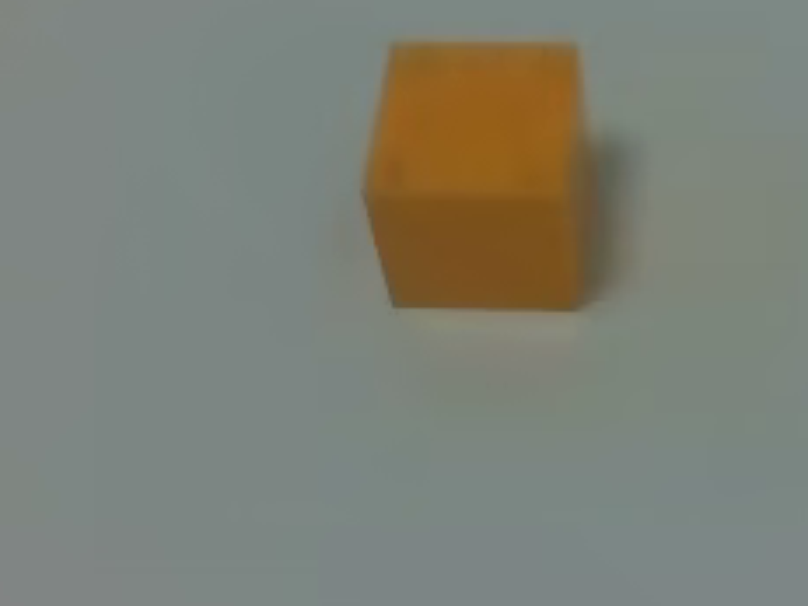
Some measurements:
<question>Width of the orange block at x=477, y=176 please. A rough figure will do.</question>
<answer>4 cm</answer>
